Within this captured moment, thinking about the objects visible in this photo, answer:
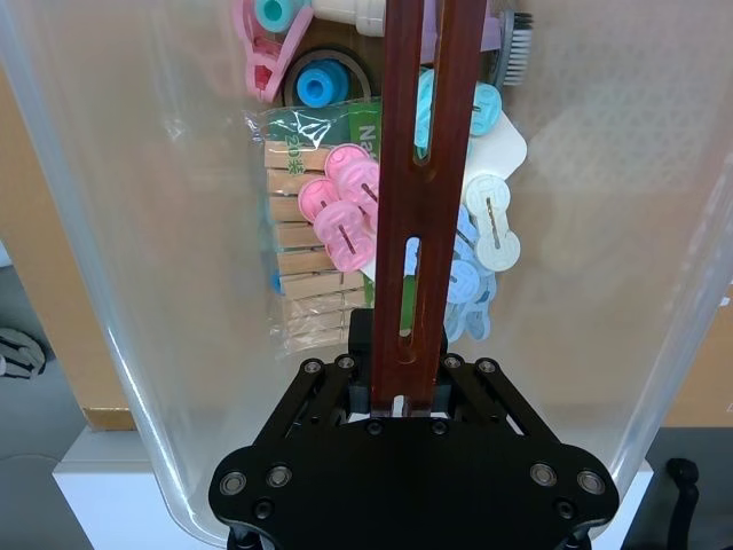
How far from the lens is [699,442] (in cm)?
112.2

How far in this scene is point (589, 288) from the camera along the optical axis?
0.969 ft

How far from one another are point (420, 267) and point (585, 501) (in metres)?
0.07

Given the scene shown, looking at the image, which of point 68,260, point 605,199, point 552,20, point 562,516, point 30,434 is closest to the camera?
point 562,516

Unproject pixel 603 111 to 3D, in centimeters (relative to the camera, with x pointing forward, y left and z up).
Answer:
(24.9, -13.3, 9.2)

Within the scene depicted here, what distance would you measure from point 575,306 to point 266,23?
0.821 ft

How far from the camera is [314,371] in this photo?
152 mm

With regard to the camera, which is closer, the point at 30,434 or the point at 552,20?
the point at 552,20

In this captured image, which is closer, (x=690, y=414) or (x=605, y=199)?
(x=605, y=199)

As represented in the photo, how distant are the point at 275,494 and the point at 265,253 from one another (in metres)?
0.19

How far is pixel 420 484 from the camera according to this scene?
0.350 ft

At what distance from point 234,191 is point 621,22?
222 millimetres

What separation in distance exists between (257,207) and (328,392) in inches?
5.90

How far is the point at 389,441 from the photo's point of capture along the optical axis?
119 millimetres

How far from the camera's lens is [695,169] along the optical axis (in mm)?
266

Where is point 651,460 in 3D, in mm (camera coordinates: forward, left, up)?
(1157, -746, -479)

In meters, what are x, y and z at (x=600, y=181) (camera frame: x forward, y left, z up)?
(0.267, -0.142, 0.056)

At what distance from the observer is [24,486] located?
4.056 ft

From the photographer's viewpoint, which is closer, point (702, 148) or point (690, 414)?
point (702, 148)

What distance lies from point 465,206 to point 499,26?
3.51 inches

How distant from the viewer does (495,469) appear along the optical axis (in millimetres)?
110

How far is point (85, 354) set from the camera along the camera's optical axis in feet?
1.17

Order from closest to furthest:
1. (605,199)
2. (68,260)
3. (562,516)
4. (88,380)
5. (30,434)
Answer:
(562,516)
(605,199)
(68,260)
(88,380)
(30,434)
